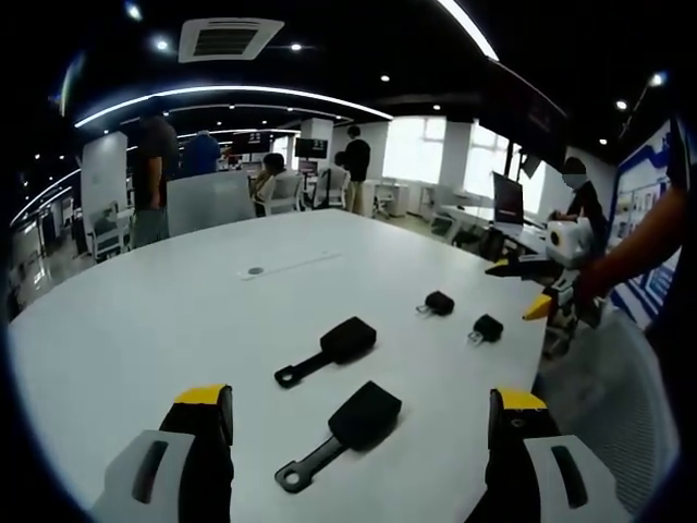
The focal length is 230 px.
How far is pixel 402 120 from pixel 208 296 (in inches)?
229.65

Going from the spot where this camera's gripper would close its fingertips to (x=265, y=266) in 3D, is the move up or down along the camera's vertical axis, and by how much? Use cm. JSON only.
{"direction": "up", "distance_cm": 9.2}

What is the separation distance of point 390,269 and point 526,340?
1.229ft

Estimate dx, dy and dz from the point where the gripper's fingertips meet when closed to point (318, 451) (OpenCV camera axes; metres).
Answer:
(-0.046, 0.117, 0.069)

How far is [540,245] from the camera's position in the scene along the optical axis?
0.748m

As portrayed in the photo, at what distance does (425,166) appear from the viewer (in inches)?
177.63

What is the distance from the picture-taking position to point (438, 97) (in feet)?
10.305

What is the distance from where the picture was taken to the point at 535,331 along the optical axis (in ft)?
1.269

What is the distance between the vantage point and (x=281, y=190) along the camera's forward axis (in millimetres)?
2223

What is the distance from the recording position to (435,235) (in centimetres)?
268.2

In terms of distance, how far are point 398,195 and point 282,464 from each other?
15.958 feet

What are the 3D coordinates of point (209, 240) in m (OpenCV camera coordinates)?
(-0.545, -0.143, 0.700)

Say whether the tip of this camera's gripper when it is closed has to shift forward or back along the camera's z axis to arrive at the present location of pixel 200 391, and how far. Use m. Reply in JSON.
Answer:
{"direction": "back", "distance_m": 0.038}

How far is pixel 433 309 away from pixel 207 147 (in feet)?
8.558

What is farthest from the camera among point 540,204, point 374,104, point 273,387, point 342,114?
point 342,114

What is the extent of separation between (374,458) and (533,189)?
4506mm

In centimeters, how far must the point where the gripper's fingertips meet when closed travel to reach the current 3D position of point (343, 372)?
18.9

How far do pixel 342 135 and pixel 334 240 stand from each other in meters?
6.082

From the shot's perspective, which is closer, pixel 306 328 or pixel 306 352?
pixel 306 352

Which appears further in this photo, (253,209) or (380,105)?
(380,105)

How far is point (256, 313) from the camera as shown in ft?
1.247

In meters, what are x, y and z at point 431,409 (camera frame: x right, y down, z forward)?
(0.088, 0.159, 0.242)

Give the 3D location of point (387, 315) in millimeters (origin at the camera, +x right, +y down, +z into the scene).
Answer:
(49, 65, 415)

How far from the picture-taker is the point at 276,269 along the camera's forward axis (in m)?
0.537

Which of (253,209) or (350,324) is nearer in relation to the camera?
(350,324)

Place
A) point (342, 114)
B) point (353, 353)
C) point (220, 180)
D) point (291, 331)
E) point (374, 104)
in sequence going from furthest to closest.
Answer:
1. point (342, 114)
2. point (374, 104)
3. point (220, 180)
4. point (291, 331)
5. point (353, 353)

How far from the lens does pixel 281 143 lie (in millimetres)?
5307
